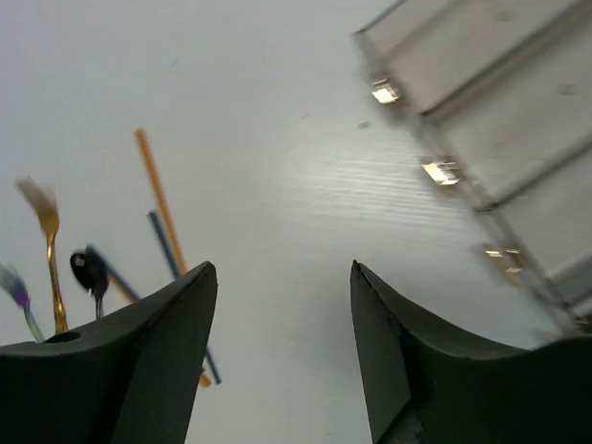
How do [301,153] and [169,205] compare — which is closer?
[301,153]

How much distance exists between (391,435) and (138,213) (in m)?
0.365

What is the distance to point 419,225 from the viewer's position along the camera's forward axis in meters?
0.319

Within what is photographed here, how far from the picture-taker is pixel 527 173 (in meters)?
0.296

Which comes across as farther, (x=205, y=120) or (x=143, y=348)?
(x=205, y=120)

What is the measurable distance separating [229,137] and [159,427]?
1.011 feet

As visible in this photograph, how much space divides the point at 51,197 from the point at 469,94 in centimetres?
44.3

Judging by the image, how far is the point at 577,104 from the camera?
28.7cm

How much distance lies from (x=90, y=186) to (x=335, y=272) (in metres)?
0.282

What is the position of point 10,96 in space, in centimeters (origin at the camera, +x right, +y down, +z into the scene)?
(-33.2, -14.6, 43.7)

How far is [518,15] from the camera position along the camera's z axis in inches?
11.72

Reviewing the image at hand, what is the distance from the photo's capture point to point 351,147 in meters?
0.335

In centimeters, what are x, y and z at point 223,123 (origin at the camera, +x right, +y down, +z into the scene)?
(-7.0, -9.6, 36.7)

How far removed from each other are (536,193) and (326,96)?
0.634ft

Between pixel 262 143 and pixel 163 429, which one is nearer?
pixel 163 429

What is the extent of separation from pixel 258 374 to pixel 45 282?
0.889ft

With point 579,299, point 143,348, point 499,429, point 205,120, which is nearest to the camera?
point 499,429

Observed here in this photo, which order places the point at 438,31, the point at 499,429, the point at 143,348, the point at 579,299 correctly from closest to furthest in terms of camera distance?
1. the point at 499,429
2. the point at 143,348
3. the point at 579,299
4. the point at 438,31

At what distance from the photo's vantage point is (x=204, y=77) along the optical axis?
372 mm

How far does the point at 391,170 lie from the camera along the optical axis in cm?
32.6

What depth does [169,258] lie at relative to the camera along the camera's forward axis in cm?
38.3

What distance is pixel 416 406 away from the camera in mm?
66

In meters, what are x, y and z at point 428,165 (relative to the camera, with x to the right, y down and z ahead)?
(0.113, -0.048, 0.317)
